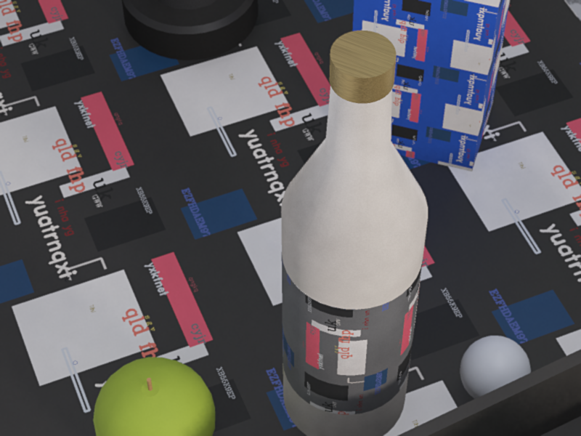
### Camera-to-bottle at 351,256 range?
27.7 inches

### For this image, determine the depth of the ball at 492,365.
33.1 inches

### How far off is the surface at 432,24 from the ball at 492,365?
8.5 inches

### How far does the surface at 254,24 lie from the point of view of this shot?
42.0 inches

### Find the distance between the surface at 419,344 and the camera.
35.4 inches

